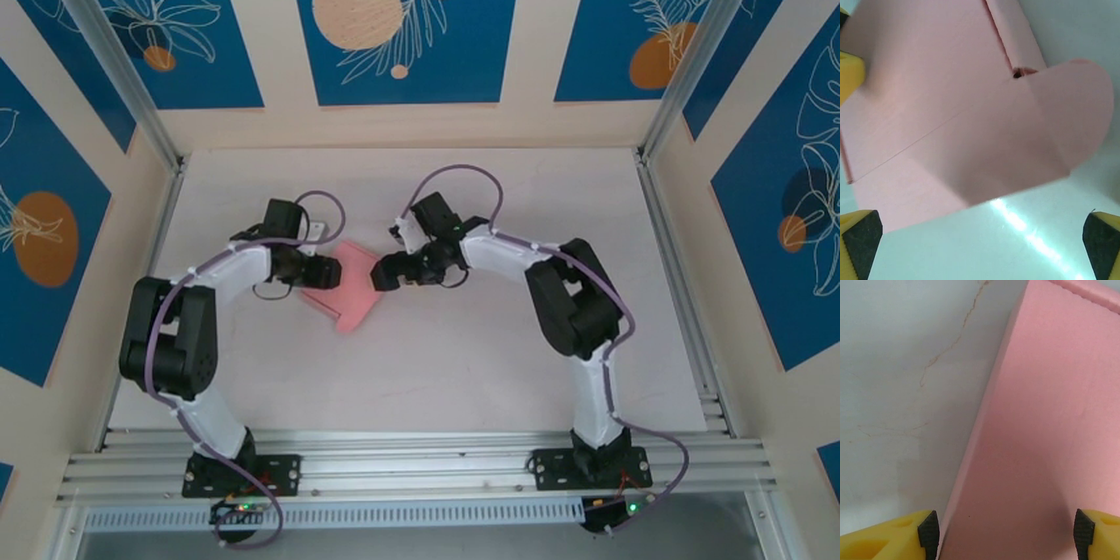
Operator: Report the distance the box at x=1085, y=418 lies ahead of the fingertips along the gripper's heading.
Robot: About 1.7 centimetres
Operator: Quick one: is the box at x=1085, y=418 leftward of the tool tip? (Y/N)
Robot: N
